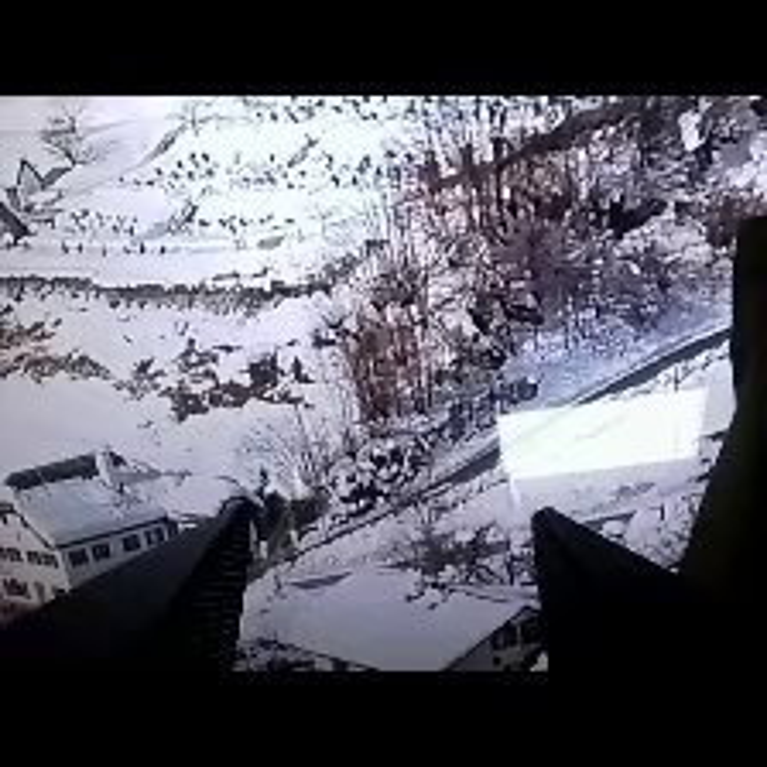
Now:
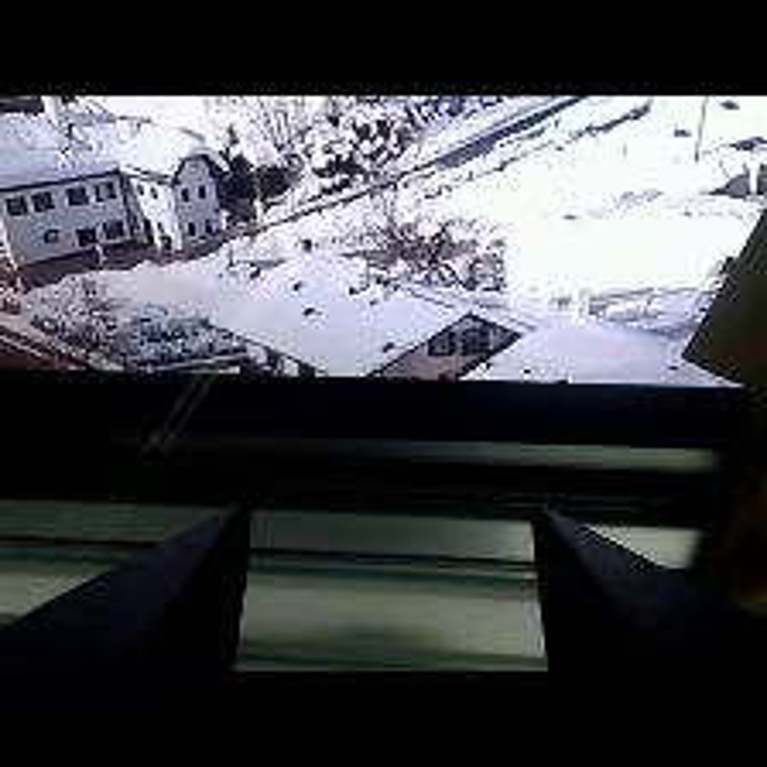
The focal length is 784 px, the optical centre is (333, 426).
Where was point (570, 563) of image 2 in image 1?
on the gripper
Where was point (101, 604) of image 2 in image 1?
on the gripper
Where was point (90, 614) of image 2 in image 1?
on the gripper
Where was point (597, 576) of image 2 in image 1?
on the gripper
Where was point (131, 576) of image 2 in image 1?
on the gripper
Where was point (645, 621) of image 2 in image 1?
on the gripper
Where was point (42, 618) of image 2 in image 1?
on the gripper
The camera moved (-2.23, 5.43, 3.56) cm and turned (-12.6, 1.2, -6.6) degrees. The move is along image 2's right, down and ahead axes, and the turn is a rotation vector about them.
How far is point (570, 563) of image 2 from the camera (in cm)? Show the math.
Match in image 1: it moves with the camera, so can't triangulate
Depth ≈ 15.8 cm
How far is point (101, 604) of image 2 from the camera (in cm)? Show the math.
Match in image 1: it moves with the camera, so can't triangulate
Depth ≈ 12.0 cm
